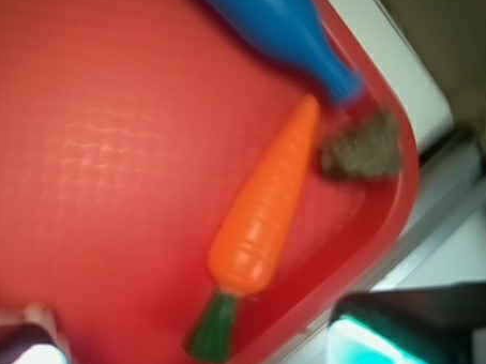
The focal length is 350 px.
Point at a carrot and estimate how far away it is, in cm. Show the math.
Pixel: (248, 242)
Opposite edges: (204, 361), (303, 98)
Apparent span = √((303 - 204)² + (361 - 98)²) = 281 px
Real span ≈ 13.0 cm
Depth = focal length · real span / apparent span = 350 · 13.0 / 281 = 16.2 cm
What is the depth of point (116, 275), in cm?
16.7
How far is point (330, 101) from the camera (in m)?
0.176
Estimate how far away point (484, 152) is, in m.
0.187
